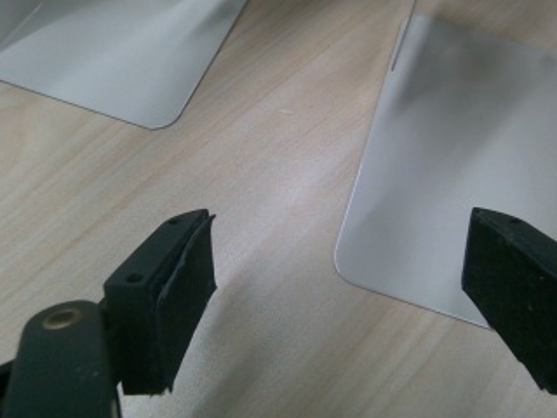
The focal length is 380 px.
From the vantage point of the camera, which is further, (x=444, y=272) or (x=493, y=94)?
(x=493, y=94)

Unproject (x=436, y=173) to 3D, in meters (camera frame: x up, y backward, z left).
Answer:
(0.014, -0.146, -0.063)

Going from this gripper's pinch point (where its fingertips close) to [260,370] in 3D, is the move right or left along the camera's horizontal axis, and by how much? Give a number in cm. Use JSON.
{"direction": "left", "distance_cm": 2.2}

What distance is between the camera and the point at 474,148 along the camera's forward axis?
5.95 inches

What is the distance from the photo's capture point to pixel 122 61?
166mm

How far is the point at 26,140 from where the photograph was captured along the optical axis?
0.149 metres

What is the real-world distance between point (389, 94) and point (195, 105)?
0.082 m

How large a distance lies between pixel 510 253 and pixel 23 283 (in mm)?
142

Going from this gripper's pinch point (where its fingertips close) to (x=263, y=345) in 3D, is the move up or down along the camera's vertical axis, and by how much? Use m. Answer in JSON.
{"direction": "down", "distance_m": 0.036}

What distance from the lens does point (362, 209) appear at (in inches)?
5.50

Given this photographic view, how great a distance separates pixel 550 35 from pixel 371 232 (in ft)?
0.476

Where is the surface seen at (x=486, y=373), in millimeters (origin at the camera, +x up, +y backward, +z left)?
(-53, -117, -67)

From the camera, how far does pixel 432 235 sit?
0.446 ft

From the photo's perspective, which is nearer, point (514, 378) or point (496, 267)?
point (496, 267)

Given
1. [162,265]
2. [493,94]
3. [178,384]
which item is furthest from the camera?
[493,94]

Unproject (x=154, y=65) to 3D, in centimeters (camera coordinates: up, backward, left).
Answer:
(6.2, -16.5, 5.3)

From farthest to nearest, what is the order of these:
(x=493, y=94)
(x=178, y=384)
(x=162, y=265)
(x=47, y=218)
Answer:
(x=493, y=94)
(x=47, y=218)
(x=178, y=384)
(x=162, y=265)

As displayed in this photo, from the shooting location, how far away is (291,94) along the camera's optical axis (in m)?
0.161

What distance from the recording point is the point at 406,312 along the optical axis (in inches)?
4.92

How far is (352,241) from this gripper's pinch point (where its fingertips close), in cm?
2.5

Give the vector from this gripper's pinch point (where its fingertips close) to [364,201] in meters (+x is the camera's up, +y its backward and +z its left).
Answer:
(0.011, -0.029, -0.016)

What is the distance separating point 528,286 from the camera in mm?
71

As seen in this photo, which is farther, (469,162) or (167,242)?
(469,162)

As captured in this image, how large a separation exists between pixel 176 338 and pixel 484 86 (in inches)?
6.53

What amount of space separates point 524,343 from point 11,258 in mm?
151

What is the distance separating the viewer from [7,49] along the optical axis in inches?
6.55

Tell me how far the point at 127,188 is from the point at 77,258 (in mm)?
29
